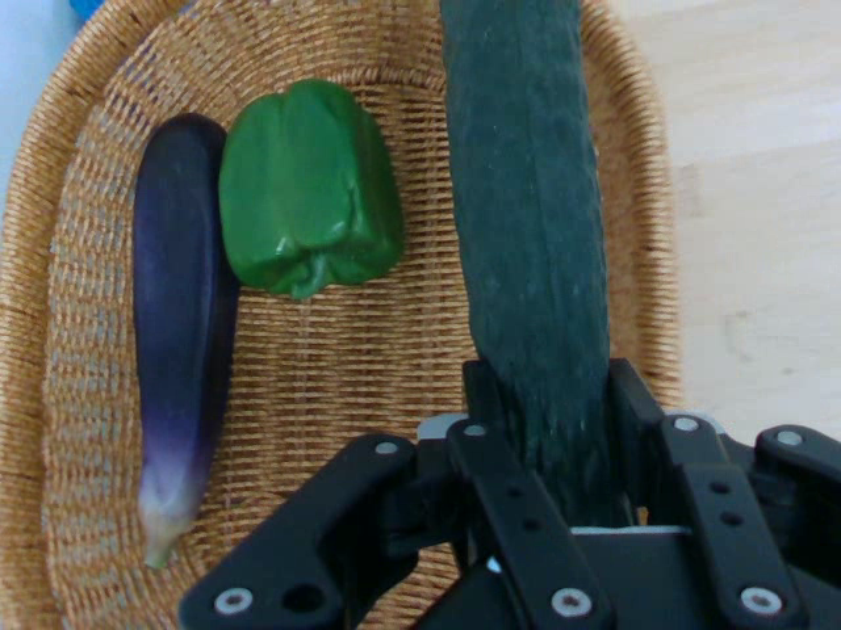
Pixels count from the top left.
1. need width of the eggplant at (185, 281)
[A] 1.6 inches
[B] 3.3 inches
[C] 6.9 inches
A
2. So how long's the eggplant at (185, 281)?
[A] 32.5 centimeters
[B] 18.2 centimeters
B
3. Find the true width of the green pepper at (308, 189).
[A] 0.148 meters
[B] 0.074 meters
B
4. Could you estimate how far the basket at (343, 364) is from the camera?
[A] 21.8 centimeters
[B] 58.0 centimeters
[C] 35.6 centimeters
C
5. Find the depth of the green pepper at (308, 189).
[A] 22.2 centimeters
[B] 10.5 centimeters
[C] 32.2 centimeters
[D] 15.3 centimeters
C
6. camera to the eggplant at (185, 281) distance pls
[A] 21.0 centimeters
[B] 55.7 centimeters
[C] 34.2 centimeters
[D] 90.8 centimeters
C
